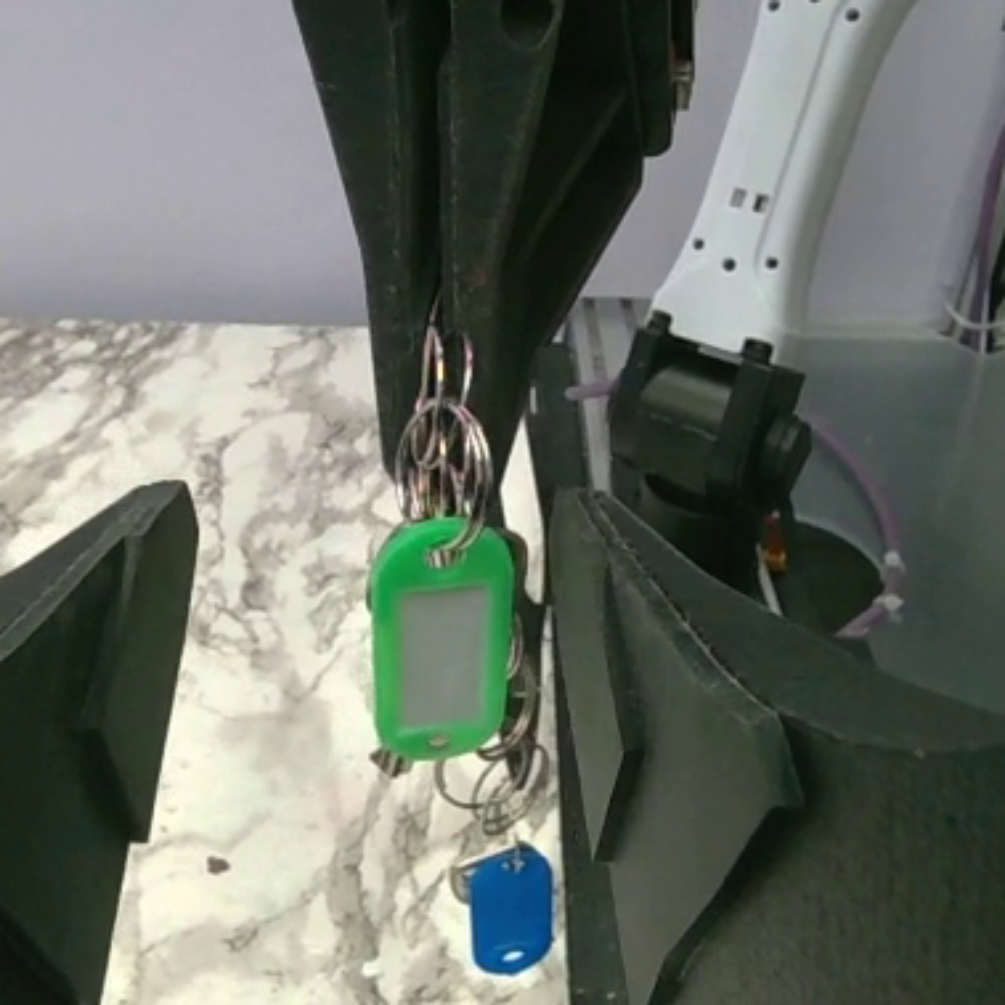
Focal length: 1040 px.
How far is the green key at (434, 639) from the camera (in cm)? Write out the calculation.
True span ≈ 2.1 cm
Endpoints: (375, 639), (510, 639)
Apparent span = 510 − 375 = 135 px
Distance from the camera = focal length × true span / apparent span = 1040 × 2.1 / 135 = 16.2 cm
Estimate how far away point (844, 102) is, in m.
0.44
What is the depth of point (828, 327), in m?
0.79
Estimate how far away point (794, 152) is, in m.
0.45
